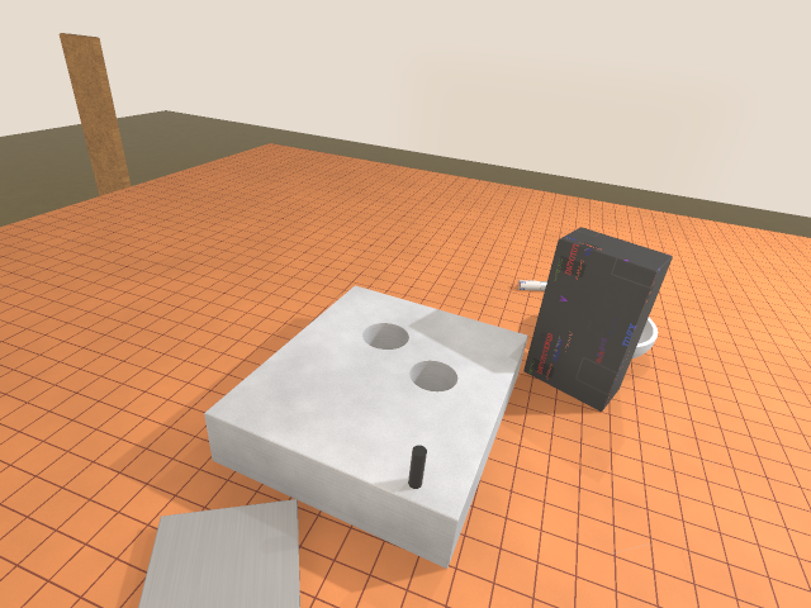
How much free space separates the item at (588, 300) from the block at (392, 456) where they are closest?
approx. 7 millimeters
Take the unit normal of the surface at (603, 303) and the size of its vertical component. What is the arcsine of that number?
approx. 0°
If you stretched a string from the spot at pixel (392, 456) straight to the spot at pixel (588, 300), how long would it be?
approx. 175 millimeters
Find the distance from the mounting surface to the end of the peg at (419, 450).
approx. 23 millimeters
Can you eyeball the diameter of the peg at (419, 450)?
approx. 7 millimeters
